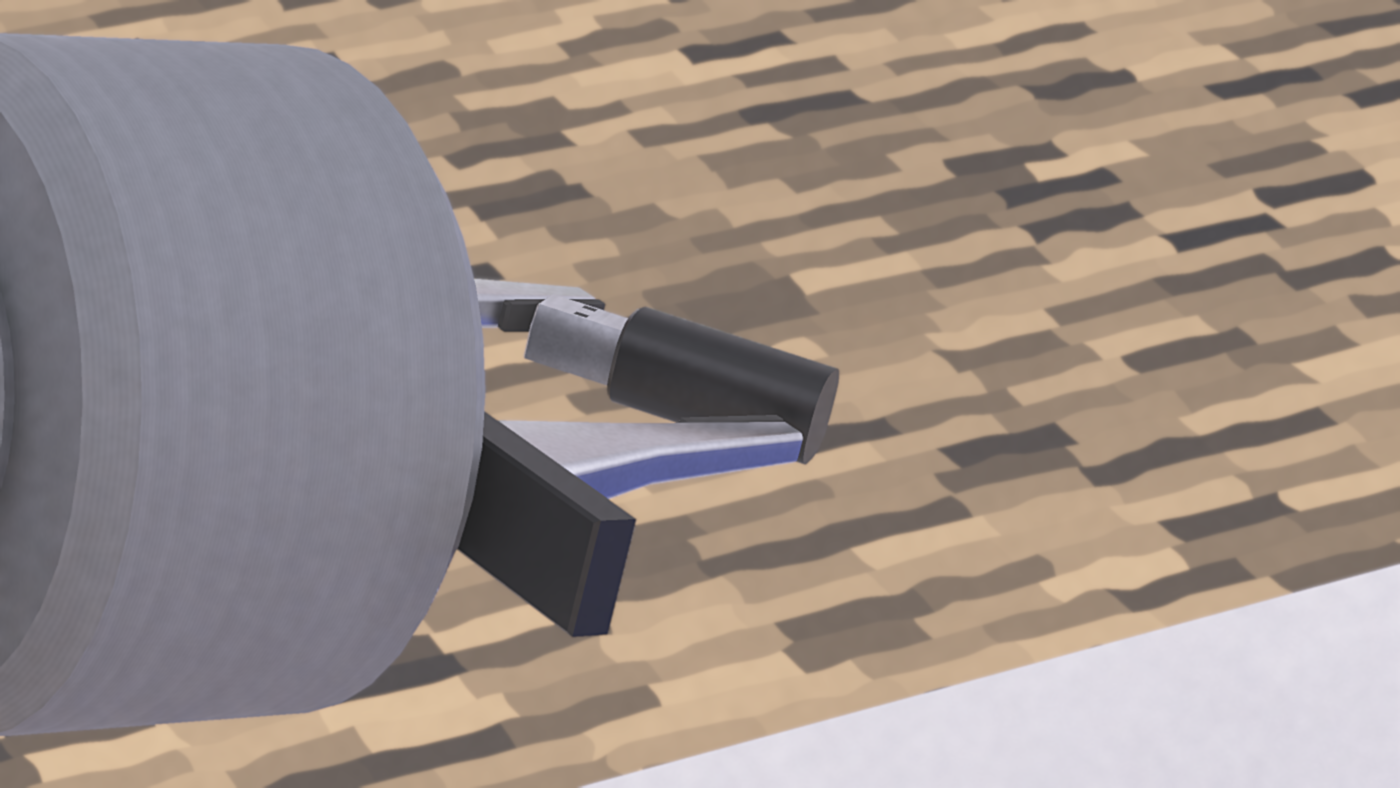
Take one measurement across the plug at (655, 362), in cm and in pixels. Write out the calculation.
Actual size ≈ 4.0 cm
Endpoints: (532, 322), (829, 419)
Size in pixels = √((829 − 532)² + (419 − 322)²) = 312 px
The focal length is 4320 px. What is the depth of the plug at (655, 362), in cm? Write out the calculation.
Distance from the camera = focal length × actual size / size in pixels = 4320 × 4.0 / 312 = 55.4 cm
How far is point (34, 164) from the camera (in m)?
0.464
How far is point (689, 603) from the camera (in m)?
2.557
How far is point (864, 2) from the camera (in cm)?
326.9
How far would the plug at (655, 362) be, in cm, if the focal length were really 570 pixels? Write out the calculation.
Distance from the camera = focal length × actual size / size in pixels = 570 × 4.0 / 312 = 7.3 cm
